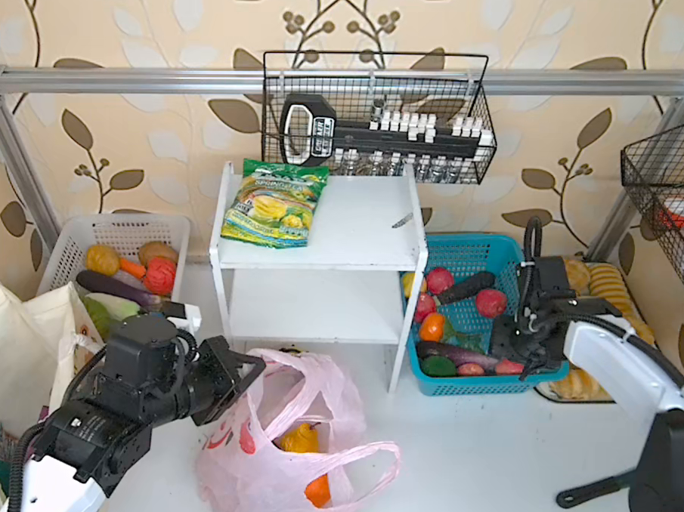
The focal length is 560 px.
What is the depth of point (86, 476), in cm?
47.6
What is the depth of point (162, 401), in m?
0.572
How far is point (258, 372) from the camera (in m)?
0.694
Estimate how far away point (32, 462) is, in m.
0.484
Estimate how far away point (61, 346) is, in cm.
75.1
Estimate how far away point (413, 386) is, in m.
1.006
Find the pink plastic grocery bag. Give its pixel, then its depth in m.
(290, 459), 0.657 m
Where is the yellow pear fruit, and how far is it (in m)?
(304, 439), 0.880 m
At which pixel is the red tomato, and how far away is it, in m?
(160, 274), 1.091 m
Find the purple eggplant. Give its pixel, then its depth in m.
(93, 282), 1.136 m
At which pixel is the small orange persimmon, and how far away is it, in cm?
(431, 327), 104.5 cm
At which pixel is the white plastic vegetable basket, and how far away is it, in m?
(65, 263), 1.115 m
